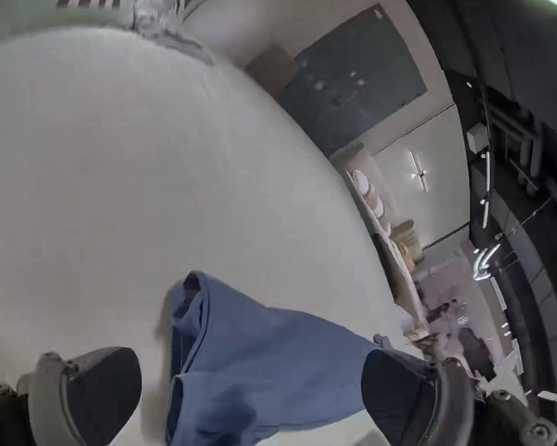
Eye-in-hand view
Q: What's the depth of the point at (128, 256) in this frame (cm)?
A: Close to 12.7 centimeters.
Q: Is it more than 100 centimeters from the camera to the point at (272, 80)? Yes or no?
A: yes
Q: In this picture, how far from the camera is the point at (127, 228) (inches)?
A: It's 5.4 inches away.
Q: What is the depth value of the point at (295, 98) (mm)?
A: Around 2611 millimeters.
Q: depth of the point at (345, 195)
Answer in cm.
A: Close to 118.2 centimeters.
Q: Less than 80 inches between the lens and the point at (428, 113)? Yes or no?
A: no
